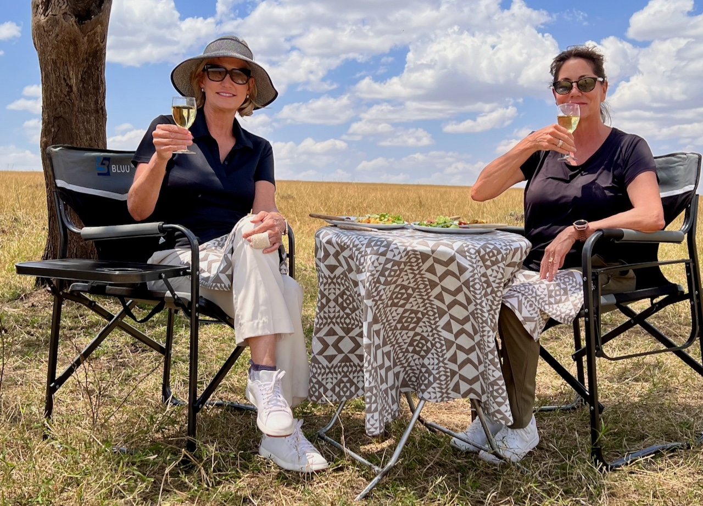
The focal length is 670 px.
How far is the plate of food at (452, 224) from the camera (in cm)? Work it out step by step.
Endpoints: (410, 225), (493, 226)
Actual size ≈ 28.9 cm
Size in the image = √((493 - 410)² + (226 - 225)²) = 83 px
Distance = focal length × actual size / size in the image = 670 × 28.9 / 83 = 233.3 cm
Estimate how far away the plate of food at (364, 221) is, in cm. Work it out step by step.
Endpoints: (310, 217), (402, 217)
Actual size ≈ 33.5 cm
Size in the image = 402 - 310 = 92 px
Distance = focal length × actual size / size in the image = 670 × 33.5 / 92 = 244.0 cm
